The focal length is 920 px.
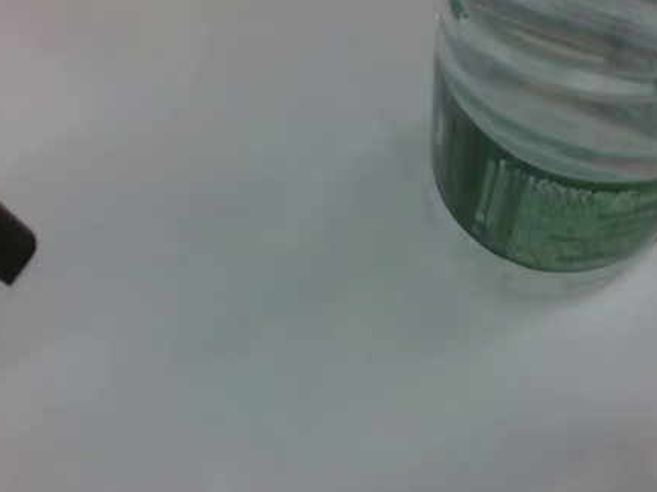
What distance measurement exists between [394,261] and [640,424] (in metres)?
0.073

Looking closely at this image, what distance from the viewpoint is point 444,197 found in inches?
8.18

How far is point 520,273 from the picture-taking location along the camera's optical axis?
210 millimetres

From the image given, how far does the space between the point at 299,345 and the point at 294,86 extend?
0.239 feet

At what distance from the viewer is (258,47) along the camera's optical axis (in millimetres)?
261

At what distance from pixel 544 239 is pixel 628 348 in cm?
5.7

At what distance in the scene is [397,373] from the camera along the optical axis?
0.228 m

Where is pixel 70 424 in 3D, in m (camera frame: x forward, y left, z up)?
(0.230, 0.064, -0.044)

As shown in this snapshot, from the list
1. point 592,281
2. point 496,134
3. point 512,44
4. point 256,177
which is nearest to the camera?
point 512,44

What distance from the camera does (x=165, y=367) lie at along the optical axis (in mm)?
233

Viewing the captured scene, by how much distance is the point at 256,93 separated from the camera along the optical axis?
256 millimetres

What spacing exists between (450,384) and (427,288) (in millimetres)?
25

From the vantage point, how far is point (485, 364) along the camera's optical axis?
0.746 ft

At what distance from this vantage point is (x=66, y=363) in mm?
235

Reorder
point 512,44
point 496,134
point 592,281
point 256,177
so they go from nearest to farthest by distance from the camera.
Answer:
point 512,44
point 496,134
point 592,281
point 256,177

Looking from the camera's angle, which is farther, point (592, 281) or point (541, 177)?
point (592, 281)

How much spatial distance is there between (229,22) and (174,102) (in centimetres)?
2.8

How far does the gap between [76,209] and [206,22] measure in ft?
0.211

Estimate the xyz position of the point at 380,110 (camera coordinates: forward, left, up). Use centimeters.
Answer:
(25.2, -1.4, 3.7)

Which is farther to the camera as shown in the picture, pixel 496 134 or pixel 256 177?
pixel 256 177

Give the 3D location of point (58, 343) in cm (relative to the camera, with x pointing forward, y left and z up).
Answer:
(23.7, 6.9, -2.5)

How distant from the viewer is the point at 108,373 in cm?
23.4

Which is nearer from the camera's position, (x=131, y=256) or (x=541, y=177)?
(x=541, y=177)
